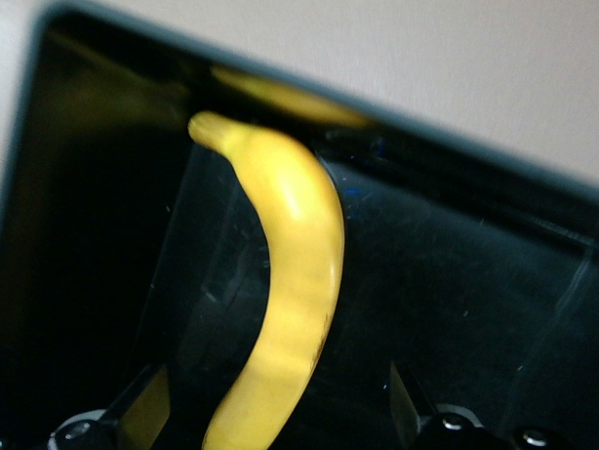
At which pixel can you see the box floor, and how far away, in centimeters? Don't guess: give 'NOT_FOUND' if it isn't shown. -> <459, 282>, 19.6 cm
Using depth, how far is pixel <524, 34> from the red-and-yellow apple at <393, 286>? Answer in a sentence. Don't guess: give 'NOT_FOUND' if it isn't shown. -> NOT_FOUND
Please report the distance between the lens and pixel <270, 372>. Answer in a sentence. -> I'd say 17.8 cm.
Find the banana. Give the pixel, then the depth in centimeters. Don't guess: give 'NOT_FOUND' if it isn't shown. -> <292, 244>, 16.3 cm
